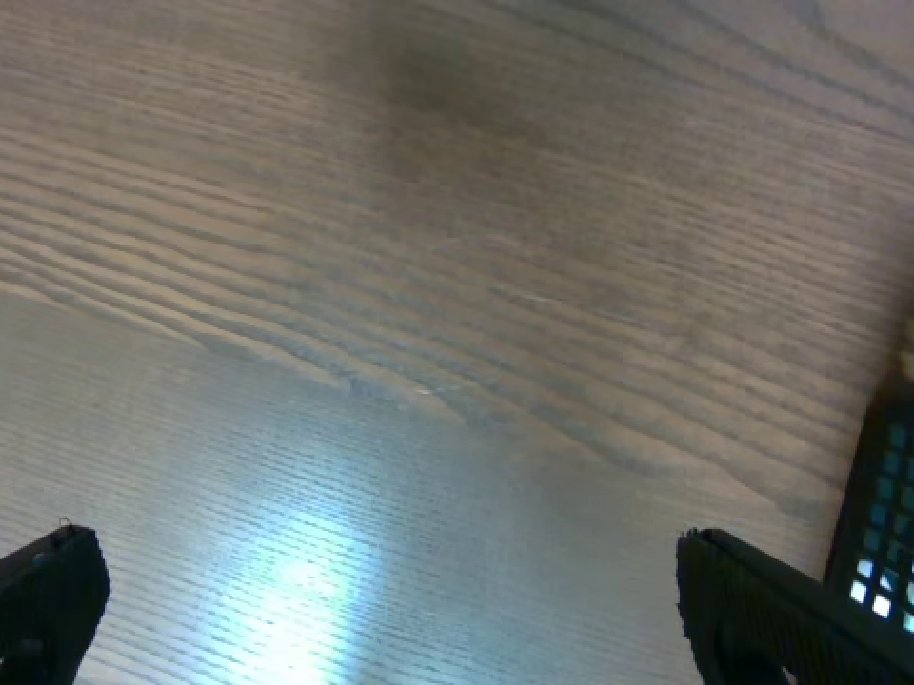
Say the move that gets the fingers lined up with the perforated bin @ x=905, y=560. Tell me briefly.
Answer: Shift 235 mm right and 136 mm down.
Report the distance the perforated bin @ x=905, y=560 lies ahead of the fingertips along the gripper's heading. Tell me briefly.
Answer: Around 134 mm forward.
